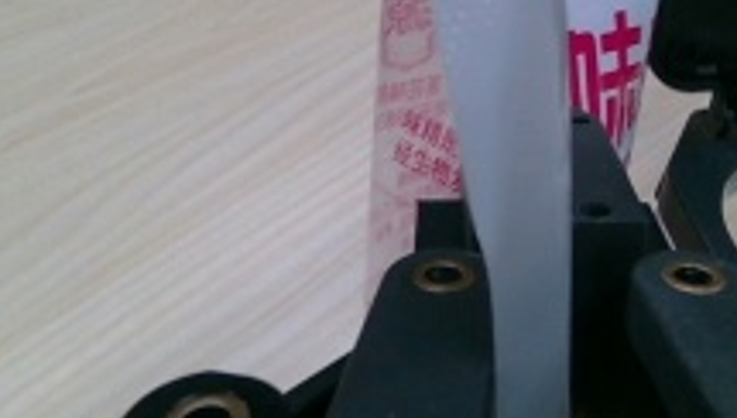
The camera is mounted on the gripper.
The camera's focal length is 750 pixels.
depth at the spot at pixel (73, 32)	39.4 cm.
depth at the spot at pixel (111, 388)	25.8 cm.
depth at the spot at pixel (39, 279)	29.0 cm.
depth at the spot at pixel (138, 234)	30.2 cm.
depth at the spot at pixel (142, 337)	27.1 cm.
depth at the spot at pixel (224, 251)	29.3 cm.
